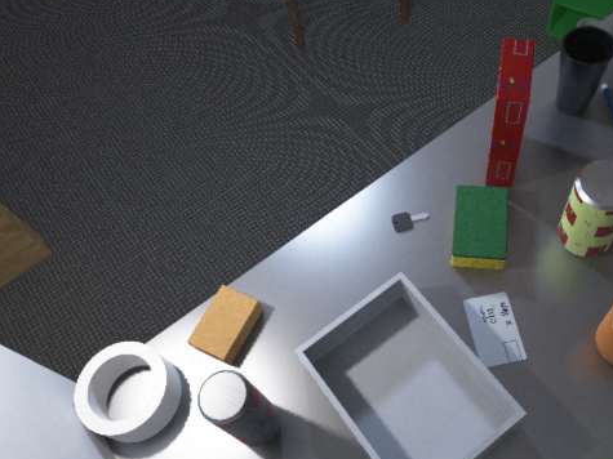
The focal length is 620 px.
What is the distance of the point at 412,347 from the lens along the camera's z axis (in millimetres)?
728

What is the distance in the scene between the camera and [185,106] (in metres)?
2.191

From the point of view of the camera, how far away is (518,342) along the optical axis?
0.709 meters

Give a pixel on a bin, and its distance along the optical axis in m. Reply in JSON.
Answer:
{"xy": [409, 391], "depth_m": 0.705}

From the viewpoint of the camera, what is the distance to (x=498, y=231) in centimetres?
74.4

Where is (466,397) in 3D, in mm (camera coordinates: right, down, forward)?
(181, 190, 689)

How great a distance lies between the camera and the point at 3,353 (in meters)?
0.651

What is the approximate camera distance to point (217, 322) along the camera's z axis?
2.502 feet

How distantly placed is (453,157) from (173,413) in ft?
1.589

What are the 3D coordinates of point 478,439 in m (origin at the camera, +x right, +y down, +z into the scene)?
(0.188, 0.229, 0.666)

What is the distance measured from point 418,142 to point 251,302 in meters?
1.309

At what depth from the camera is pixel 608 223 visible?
2.178 ft

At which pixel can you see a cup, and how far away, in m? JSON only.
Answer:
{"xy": [580, 75], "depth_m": 0.764}

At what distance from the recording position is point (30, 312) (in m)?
1.909
